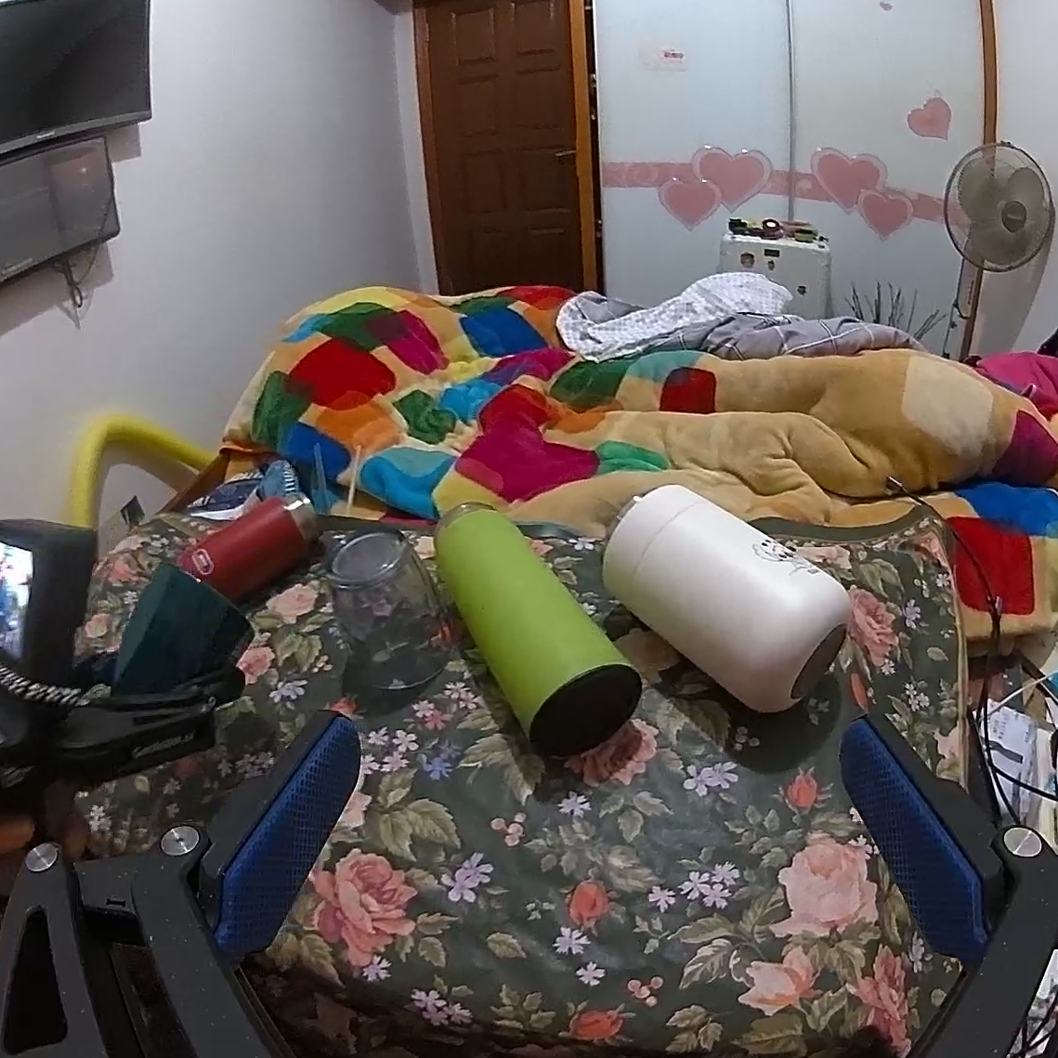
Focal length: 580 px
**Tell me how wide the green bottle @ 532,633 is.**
around 6.1 centimetres

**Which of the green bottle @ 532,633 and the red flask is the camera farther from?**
the red flask

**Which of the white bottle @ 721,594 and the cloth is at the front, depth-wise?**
the cloth

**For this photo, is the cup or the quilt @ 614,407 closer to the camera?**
the cup

